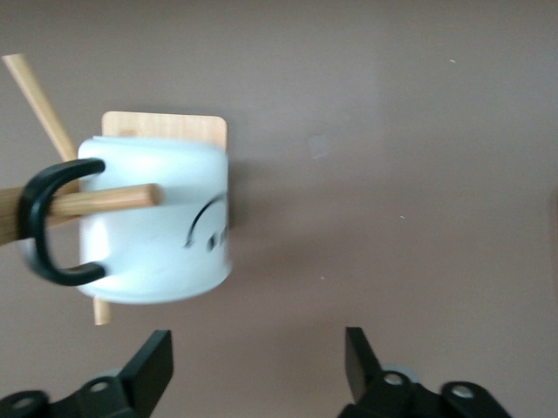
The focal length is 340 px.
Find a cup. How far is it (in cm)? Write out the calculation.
Position in the image: (158, 254)
Edges: (126, 302), (133, 138)
Span in pixels = √((133 - 126)² + (302 - 138)²) = 164 px
True span ≈ 9.8 cm
Distance = focal length · true span / span in pixels = 340 · 9.8 / 164 = 20.3 cm
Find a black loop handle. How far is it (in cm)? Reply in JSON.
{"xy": [37, 192], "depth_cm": 15.4}
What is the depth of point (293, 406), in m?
0.526
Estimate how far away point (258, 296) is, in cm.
49.5
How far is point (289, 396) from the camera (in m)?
0.523
